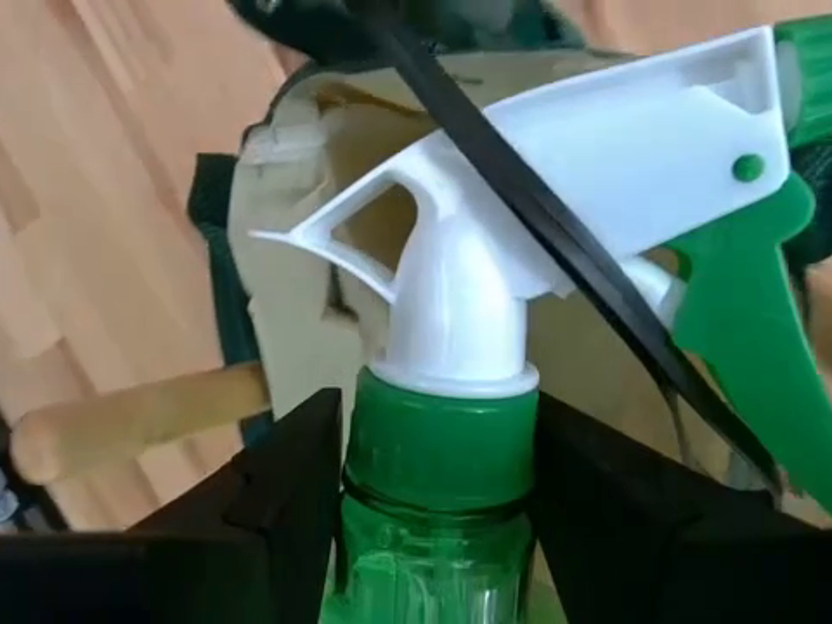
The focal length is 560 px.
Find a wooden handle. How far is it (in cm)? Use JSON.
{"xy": [70, 435], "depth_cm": 12.3}
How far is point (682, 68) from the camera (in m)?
0.082
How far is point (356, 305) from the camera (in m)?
0.159
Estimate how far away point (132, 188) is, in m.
0.315
